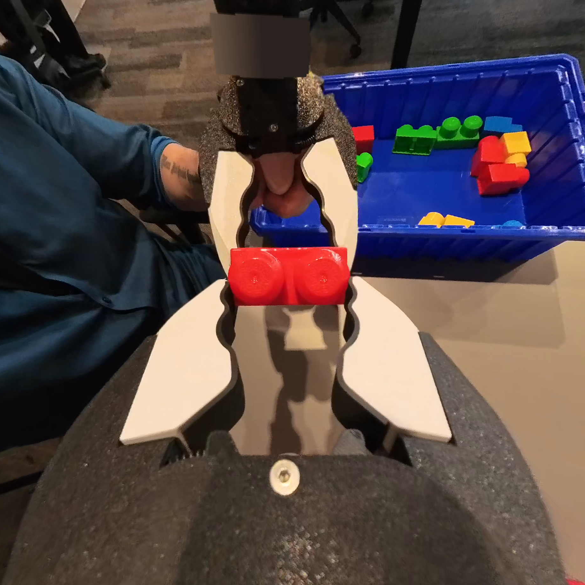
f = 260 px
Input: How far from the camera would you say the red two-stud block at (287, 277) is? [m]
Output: 0.131 m.
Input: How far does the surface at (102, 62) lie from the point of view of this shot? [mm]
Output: 1936 mm.
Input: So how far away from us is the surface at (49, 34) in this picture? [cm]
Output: 172.8 cm.
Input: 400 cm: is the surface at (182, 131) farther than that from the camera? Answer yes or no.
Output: No.
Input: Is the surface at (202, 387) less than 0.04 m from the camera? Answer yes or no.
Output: No.
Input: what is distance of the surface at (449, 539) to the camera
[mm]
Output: 42 mm.
